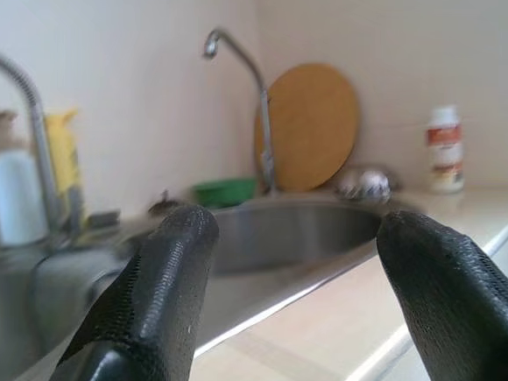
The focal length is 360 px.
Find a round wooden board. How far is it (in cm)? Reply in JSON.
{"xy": [313, 106], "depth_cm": 78.1}
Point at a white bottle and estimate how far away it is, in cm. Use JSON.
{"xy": [444, 127], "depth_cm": 55.2}
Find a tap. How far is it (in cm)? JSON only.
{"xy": [218, 35], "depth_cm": 68.5}
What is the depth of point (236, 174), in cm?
85.6
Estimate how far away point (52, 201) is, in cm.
49.1
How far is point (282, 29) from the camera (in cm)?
83.8
